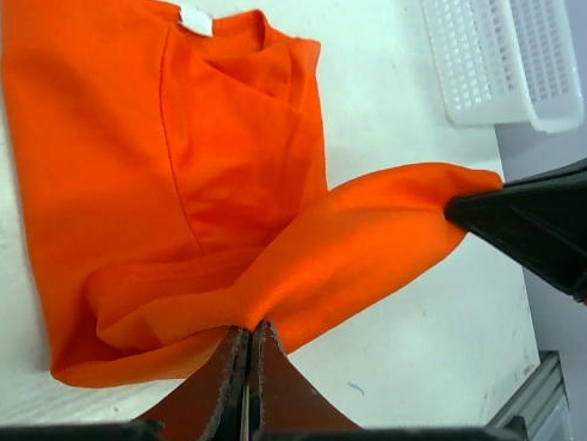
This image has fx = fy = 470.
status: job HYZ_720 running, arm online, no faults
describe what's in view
An orange garment lies partly folded on a white surface, with dark grippers at the bottom and right edges and a white plastic basket at the top right.

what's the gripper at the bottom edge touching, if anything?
orange fabric

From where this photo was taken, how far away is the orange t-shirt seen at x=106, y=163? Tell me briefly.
About 26.0 centimeters from the camera.

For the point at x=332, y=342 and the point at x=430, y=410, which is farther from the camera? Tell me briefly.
Farther: the point at x=430, y=410

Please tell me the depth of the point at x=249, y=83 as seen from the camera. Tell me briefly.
Approximately 34.5 centimeters.

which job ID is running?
The running job is HYZ_720.

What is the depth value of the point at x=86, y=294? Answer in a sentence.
The camera is 23.6 centimeters from the point at x=86, y=294.

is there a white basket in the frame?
yes, top right

